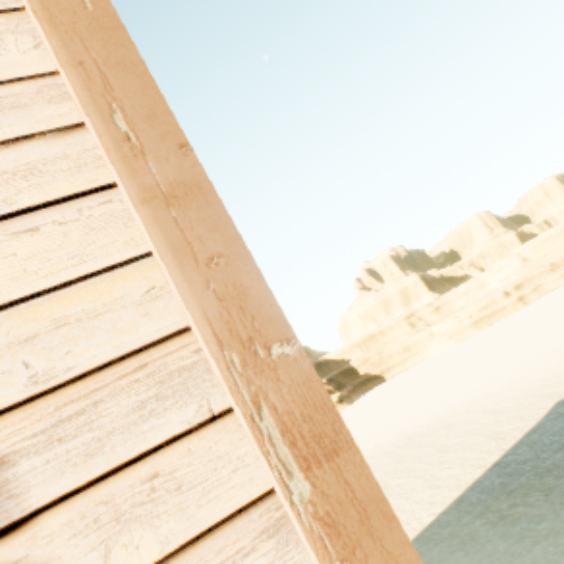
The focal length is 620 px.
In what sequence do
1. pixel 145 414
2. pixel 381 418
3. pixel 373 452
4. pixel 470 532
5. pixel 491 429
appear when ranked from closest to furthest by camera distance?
pixel 145 414
pixel 470 532
pixel 491 429
pixel 373 452
pixel 381 418

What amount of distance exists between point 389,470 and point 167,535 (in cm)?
3118

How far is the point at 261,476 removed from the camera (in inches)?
44.7

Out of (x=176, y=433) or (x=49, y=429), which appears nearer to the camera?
(x=49, y=429)

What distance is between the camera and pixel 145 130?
1.28 metres

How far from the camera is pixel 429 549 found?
56.4ft

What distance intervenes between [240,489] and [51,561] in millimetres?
325

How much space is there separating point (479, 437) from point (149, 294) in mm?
27935

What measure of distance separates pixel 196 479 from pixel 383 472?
1238 inches

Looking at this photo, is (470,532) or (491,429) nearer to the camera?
(470,532)

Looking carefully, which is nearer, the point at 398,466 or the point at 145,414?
the point at 145,414

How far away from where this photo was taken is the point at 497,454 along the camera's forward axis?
74.8 ft

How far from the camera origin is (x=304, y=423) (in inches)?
46.3

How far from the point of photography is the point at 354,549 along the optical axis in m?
1.13

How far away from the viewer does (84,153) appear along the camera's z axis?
1.24 metres

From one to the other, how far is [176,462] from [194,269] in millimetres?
359

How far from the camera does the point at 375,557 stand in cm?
114

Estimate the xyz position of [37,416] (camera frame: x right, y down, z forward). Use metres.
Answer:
(-0.41, 0.22, 1.03)

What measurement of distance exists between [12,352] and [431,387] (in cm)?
5846

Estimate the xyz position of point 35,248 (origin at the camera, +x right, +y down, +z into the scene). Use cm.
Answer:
(-46, -7, 113)

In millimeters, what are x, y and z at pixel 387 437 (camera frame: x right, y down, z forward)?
(6758, 10042, 41525)

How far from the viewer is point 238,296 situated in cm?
122

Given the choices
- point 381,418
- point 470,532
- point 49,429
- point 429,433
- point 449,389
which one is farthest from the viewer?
point 381,418
